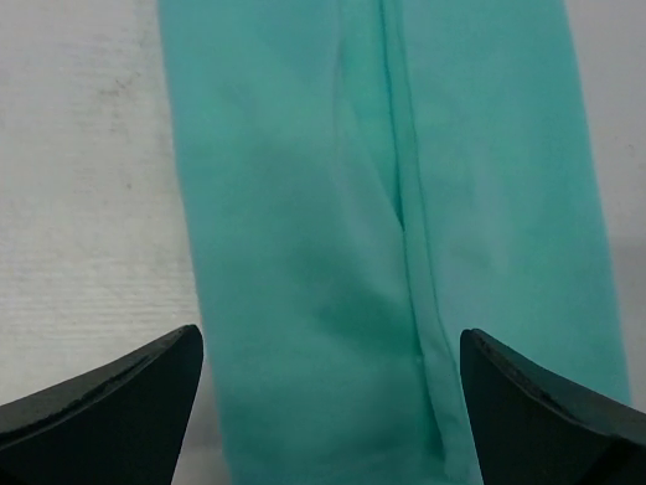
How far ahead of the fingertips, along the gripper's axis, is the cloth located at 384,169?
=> 11.2 centimetres.
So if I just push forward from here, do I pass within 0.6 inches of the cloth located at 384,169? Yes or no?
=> No.
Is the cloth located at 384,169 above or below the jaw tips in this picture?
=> Above.
